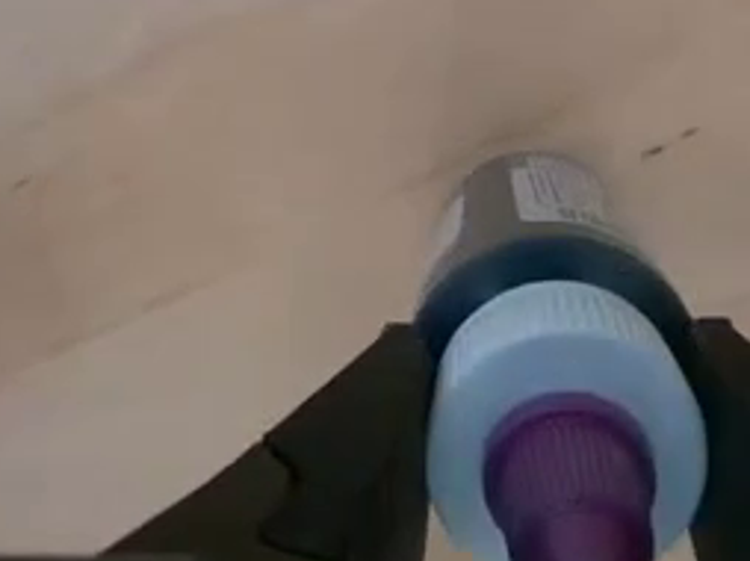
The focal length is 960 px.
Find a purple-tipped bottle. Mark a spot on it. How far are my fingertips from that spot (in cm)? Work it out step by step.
Where the fingertips would meet: at (522, 363), depth ≈ 11.0 cm
Purple-tipped bottle: at (565, 456), depth ≈ 7.8 cm
Ahead = object depth - fingertip depth = 7.8 - 11.0 = -3.2 cm
Right of the fingertips ≈ 0.1 cm
Down from the fingertips ≈ 0.2 cm
Distance = √(ahead² + right² + down²) = √((-3.2)² + 0.1² + 0.2²) = 3.2 cm
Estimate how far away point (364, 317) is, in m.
0.201
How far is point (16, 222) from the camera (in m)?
0.203
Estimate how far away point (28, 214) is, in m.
0.203
